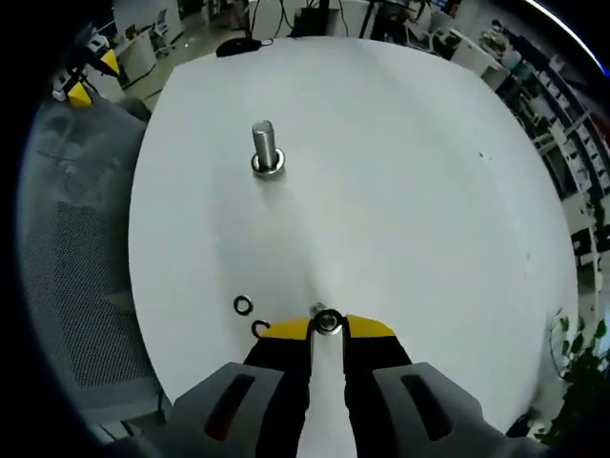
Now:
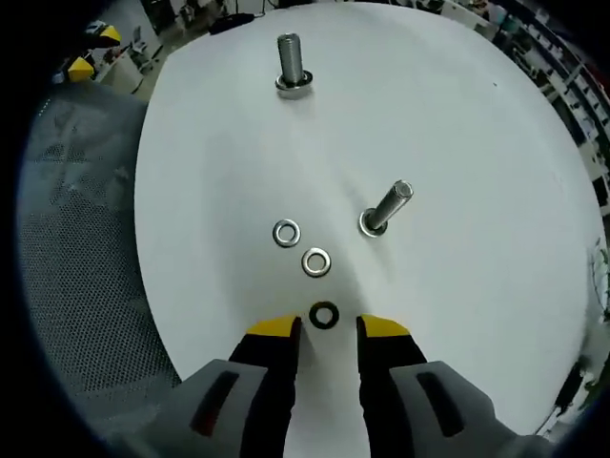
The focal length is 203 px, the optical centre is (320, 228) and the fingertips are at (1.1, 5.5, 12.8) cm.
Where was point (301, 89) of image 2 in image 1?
[273, 173]
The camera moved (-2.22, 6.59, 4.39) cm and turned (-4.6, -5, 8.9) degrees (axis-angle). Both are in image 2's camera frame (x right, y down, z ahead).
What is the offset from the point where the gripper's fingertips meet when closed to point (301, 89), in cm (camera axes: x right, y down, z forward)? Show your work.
Match in image 1: (273, 173)
Lens distortion: too large to triangulate
Depth by eye ≈ 15.8 cm
Right of the camera ≈ -1.8 cm
Down from the camera ≈ -13.2 cm
From the fingertips = (right, down, depth) - fingertips = (-1.8, -13.2, 15.8) - (1.1, 5.5, 12.8) = (-2.9, -18.7, 3.0) cm
Between the fingers? no
